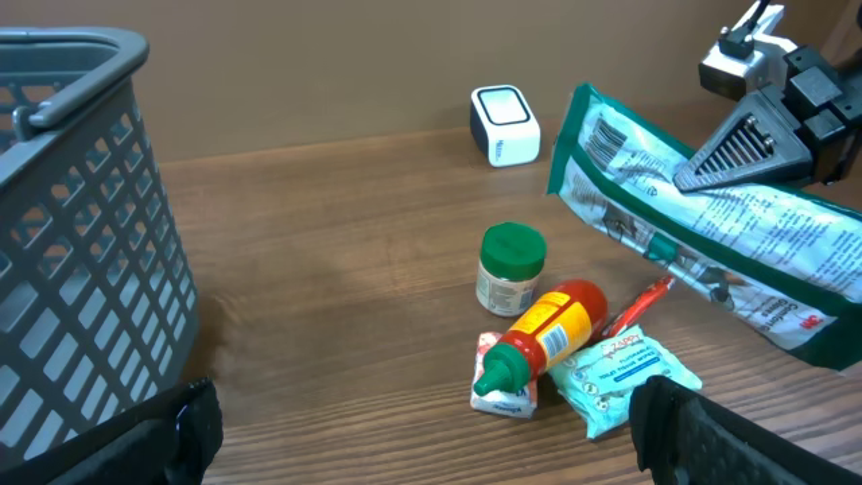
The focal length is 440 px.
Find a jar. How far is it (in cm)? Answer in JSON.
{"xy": [513, 251], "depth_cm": 44.0}
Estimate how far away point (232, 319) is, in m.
0.483
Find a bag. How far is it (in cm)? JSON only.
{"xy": [758, 243], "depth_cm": 30.7}
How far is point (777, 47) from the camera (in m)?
0.317
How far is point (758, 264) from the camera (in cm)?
31.2
